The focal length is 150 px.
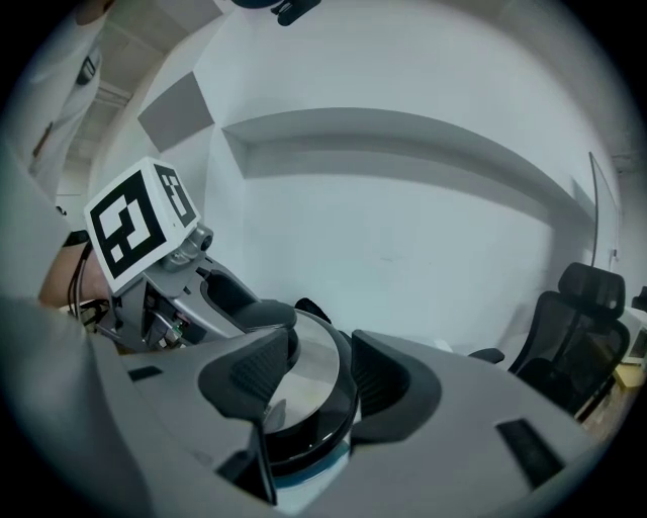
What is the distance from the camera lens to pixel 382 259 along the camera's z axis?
0.528m

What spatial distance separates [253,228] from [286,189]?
0.206 m

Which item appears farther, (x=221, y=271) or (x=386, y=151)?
(x=386, y=151)

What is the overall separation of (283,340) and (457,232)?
66.8 cm

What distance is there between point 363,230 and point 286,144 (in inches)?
17.42

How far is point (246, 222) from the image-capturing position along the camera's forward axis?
0.588 meters

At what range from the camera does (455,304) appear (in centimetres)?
50.3

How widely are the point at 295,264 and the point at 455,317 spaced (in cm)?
72.1

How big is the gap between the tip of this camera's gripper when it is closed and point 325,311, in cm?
51.6

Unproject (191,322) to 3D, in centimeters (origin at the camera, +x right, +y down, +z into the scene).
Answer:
(-9.6, 4.9, 8.6)

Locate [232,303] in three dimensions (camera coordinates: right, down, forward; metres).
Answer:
(-0.112, 0.059, 0.169)

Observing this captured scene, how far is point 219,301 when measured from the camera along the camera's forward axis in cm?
16.2

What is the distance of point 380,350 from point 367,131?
0.596 meters

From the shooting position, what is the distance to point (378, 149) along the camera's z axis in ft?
1.508

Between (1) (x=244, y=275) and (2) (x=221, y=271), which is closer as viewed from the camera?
(2) (x=221, y=271)

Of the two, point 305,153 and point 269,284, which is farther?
point 269,284

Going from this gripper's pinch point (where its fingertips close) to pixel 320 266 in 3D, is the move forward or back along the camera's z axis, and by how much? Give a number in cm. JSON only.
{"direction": "forward", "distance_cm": 46.1}

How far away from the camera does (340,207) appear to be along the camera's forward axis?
1.711 feet

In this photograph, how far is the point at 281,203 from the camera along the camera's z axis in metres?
0.552

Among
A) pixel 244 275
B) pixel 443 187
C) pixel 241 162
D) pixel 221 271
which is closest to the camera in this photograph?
pixel 221 271

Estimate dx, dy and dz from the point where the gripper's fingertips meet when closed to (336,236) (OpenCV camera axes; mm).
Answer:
(56, -122, 434)

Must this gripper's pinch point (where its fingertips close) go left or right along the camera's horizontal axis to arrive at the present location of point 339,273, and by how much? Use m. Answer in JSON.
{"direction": "right", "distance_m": 0.069}

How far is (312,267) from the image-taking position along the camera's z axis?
22.54 inches

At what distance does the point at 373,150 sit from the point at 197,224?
571 mm

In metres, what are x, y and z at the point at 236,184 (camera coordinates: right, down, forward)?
(-0.337, -0.277, 0.519)

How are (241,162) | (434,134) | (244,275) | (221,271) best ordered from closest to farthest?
(221,271)
(434,134)
(241,162)
(244,275)

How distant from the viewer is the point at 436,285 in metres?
0.508
